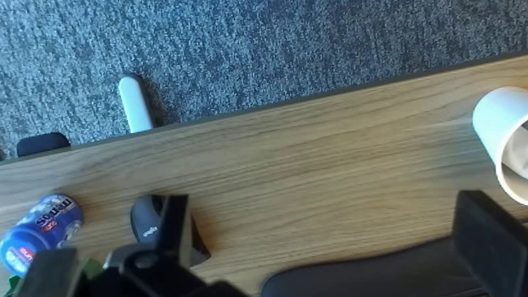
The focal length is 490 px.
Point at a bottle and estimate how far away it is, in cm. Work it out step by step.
Position in the image: (47, 227)
Edges: (6, 267), (74, 200)
Size in the image = sqrt((74 - 6)**2 + (267 - 200)**2) = 95 px
Physical size ~ 10.3 cm
Distance = focal length * physical size / size in the image = 490 * 10.3 / 95 = 53.1 cm
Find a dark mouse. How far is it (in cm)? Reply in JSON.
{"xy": [147, 207], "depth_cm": 55.5}
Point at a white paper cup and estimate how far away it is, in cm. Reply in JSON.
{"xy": [509, 106], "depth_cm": 41.8}
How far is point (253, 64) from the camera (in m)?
1.225
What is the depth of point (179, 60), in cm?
125.2
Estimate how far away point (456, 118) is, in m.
0.485
